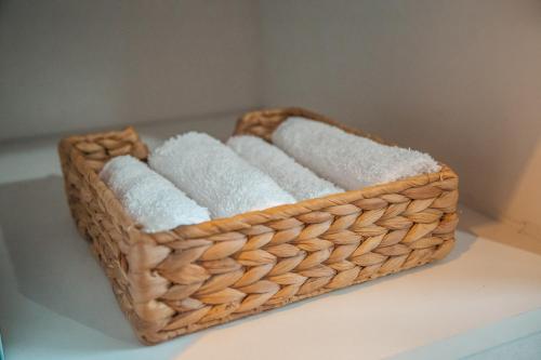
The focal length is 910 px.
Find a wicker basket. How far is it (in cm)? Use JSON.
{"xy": [250, 241], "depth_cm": 71.5}
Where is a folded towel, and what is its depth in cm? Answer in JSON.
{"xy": [348, 154], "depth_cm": 87.6}
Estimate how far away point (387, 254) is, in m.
0.794
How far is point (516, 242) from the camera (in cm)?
87.5
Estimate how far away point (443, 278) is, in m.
0.810
